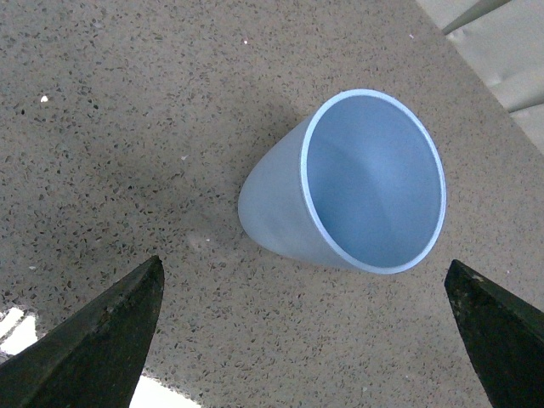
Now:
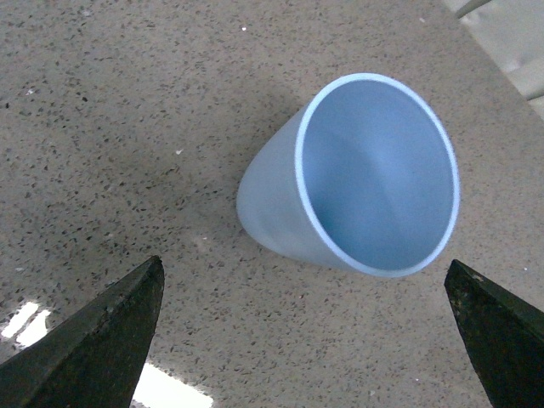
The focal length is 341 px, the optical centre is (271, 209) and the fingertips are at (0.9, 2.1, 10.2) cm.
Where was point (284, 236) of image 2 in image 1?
[286, 236]
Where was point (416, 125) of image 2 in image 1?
[407, 136]
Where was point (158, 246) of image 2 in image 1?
[164, 247]
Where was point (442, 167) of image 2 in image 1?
[431, 174]
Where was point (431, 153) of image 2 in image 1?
[420, 162]
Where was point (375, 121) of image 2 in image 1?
[370, 132]
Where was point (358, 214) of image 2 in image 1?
[355, 217]
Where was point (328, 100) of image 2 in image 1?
[329, 114]
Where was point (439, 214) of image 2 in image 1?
[428, 218]
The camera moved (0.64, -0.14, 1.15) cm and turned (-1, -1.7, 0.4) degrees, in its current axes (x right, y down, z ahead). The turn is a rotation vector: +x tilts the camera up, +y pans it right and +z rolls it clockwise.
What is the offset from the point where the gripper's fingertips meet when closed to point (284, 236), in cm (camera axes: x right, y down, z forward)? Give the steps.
Match in image 1: (286, 236)
Lens distortion: small, but the point shifts too little to triangulate reliably
Depth by eye ~ 14.1 cm
Right of the camera = (x - centre x) * depth / focal length = (284 - 271) * 14.1 / 341 = 0.5 cm
Down from the camera = (y - centre y) * depth / focal length = (236 - 209) * 14.1 / 341 = 1.1 cm
From the fingertips = (right, down, depth) - fingertips = (0.5, 1.1, 14.1) - (0.9, 2.1, 10.2) = (-0.4, -1.0, 3.9) cm
Between the fingers? no
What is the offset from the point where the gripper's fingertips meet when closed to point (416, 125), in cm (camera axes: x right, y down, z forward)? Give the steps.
Match in image 1: (407, 136)
Lens distortion: small
With the camera's turn undone = (407, 136) rotated by (1, 1.7, -0.4) degrees = (419, 128)
Disparity in x = 419 - 416 = 3 px, too small to triangulate
Depth by eye ~ 14.5 cm
Right of the camera = (x - centre x) * depth / focal length = (416 - 271) * 14.5 / 341 = 6.2 cm
Down from the camera = (y - centre y) * depth / focal length = (125 - 209) * 14.5 / 341 = -3.6 cm
From the fingertips = (right, down, depth) - fingertips = (6.2, -3.6, 14.5) - (0.9, 2.1, 10.2) = (5.3, -5.7, 4.3) cm
Between the fingers? no
